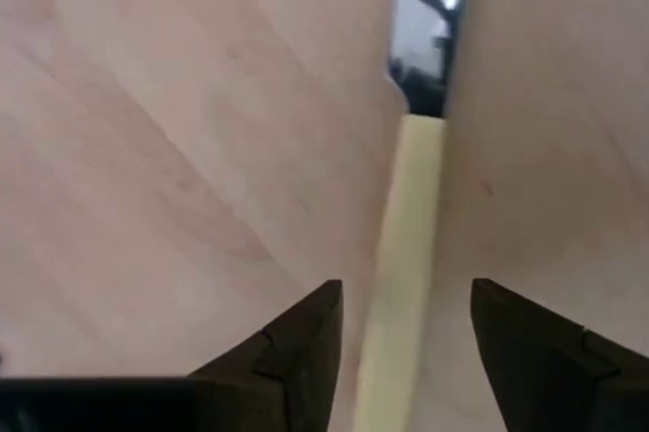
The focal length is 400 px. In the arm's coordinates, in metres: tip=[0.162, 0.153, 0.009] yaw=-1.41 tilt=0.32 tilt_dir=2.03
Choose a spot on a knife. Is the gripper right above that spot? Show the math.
Knife: at (424, 18)
Where the gripper would land: (410, 283)
Gap right in the image ≈ -0.001 m
Gap up in the image ≈ 0.067 m
Image right, in the arm's axes = (cos(yaw), sin(yaw)) = (cos(-1.41), sin(-1.41)) = (0.160, -0.987)
Image up, in the arm's axes = (-sin(yaw), cos(yaw)) = (0.987, 0.160)
Move = gap right × image right + gap up × image up = -0.001 × (0.160, -0.987) + 0.067 × (0.987, 0.160) = (0.066, 0.012) m
Goal = tip + move = (0.162, 0.153) + (0.066, 0.012) = (0.228, 0.165) m
Length of the move = √(0.066² + 0.012²) = 0.067 m
Lined up (within 0.02 m)? 0.067 ≥ 0.02, so no
